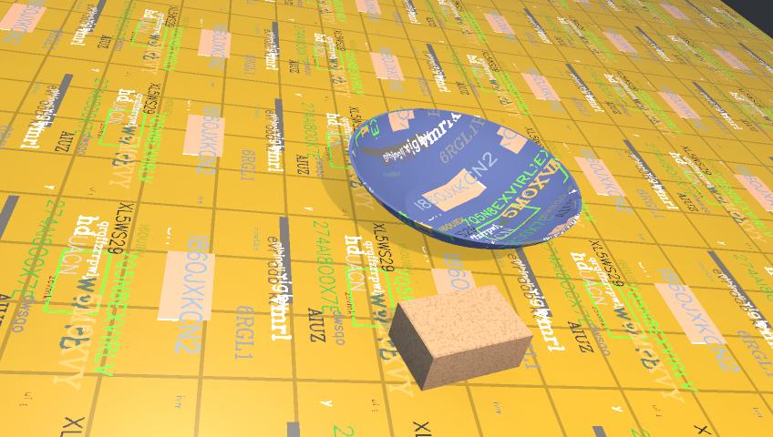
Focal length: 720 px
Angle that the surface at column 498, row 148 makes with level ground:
42°
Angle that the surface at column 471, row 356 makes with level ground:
90°
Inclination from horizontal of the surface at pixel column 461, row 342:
0°
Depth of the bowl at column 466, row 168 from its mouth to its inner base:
3.8 cm
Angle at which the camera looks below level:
35°
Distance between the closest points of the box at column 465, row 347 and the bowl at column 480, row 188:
2.5 cm
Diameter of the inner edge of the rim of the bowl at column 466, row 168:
16.2 cm
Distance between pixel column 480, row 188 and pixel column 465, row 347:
19.6 cm
